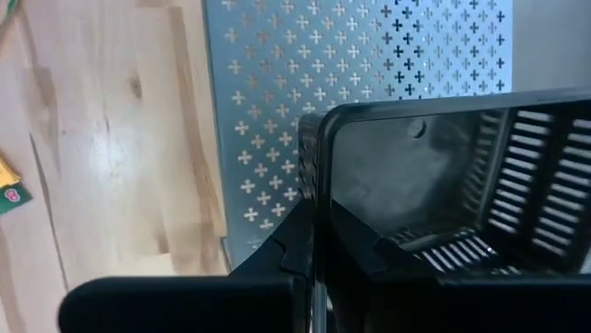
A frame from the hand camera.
depth from camera for the basket @ <443, 185>
[centimeters]

approximately 17.1cm

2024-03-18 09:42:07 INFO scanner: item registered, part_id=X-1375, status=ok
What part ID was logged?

X-1375

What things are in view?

A black slotted basket, a perforated metal sheet, a wooden surface, a small yellow and green item at the left edge, and the dark gripper.

What's the straight distance from the basket @ <443, 185> over to the point at <263, 143>? [centimeters]

approximately 10.5cm

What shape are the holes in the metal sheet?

The holes are shaped like small plus signs.

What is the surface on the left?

A light wooden surface

